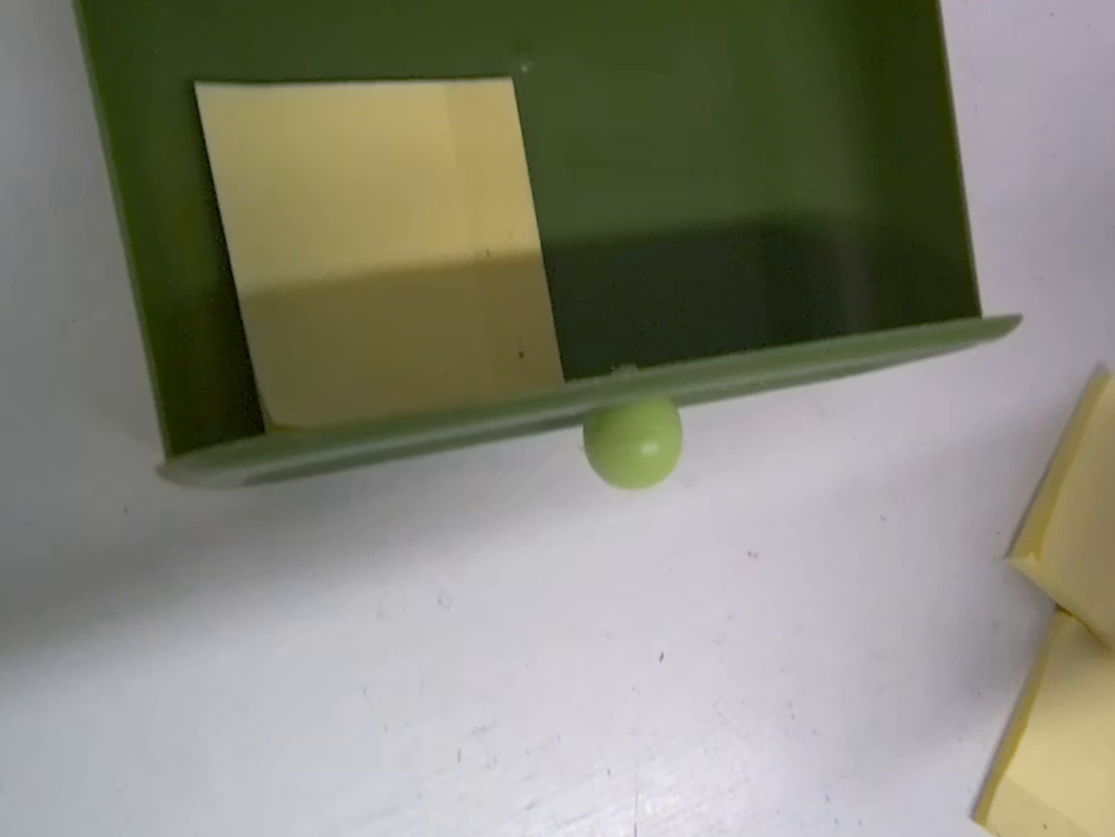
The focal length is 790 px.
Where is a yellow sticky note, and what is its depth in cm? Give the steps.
Pixel: (374, 199)
Edges: (231, 261), (532, 210)
Apparent span = sqrt((532 - 231)^2 + (261 - 210)^2) = 305 px
Actual span ≈ 7.7 cm
Depth = focal length * actual span / apparent span = 790 * 7.7 / 305 = 19.9 cm
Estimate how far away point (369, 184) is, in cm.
20.0
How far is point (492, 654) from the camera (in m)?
0.216
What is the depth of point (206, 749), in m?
0.192
